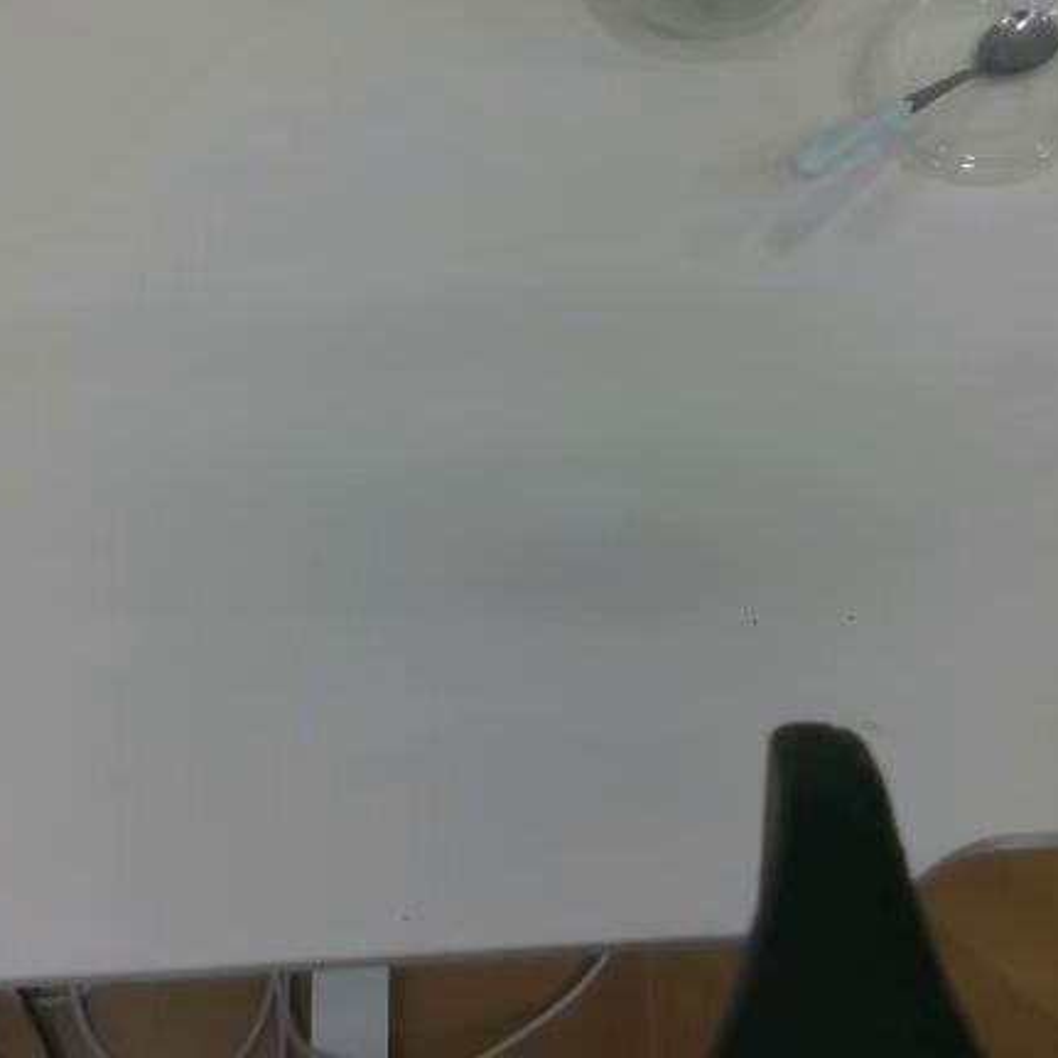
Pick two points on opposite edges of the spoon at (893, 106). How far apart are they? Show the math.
True span ≈ 11.5 cm
Endpoints: (797, 155), (1056, 25)
Span in the image = √((1056 - 797)² + (155 - 25)²) = 290 px
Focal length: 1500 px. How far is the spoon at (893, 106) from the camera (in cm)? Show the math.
Distance from the camera = focal length × true span / span in the image = 1500 × 11.5 / 290 = 59.5 cm
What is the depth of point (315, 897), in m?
0.451
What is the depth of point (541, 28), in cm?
59.5
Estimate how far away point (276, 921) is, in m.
0.448
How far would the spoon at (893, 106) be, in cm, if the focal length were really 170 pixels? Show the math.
Distance from the camera = focal length × true span / span in the image = 170 × 11.5 / 290 = 6.7 cm
